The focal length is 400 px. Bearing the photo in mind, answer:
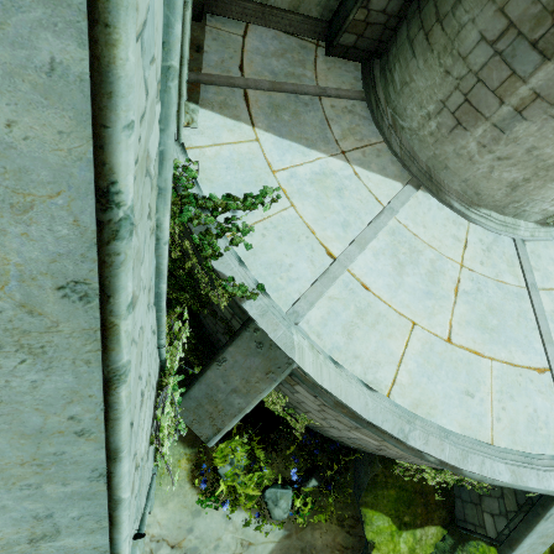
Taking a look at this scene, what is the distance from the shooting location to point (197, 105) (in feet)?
21.1

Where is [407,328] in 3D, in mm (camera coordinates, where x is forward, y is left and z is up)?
(6106, -2048, -770)

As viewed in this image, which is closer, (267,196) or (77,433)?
(77,433)

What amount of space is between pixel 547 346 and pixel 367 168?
4374 millimetres

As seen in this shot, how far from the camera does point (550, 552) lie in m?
7.65

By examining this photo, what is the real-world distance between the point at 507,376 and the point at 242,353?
424 centimetres

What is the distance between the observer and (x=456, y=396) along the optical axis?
5952 millimetres

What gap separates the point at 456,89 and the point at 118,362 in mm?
6394

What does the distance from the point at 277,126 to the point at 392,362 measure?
433 centimetres

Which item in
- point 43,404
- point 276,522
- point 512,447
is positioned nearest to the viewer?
point 43,404

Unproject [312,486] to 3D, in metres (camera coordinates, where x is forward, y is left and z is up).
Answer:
(8.44, -0.76, -4.14)

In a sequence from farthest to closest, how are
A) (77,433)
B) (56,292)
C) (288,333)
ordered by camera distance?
(288,333)
(77,433)
(56,292)

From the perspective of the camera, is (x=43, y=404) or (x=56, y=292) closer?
(x=56, y=292)

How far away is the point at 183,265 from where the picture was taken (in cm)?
685

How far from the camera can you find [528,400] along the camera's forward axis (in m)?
6.22

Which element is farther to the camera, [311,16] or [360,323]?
[311,16]

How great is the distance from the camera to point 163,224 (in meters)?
2.34

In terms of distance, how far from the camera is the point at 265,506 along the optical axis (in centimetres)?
841

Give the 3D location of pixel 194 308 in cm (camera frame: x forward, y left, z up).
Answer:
(697, 136, -49)

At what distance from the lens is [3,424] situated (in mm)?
1684

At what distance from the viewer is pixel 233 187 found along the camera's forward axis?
614cm

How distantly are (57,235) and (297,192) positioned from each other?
17.9 feet

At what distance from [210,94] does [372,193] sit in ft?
10.8
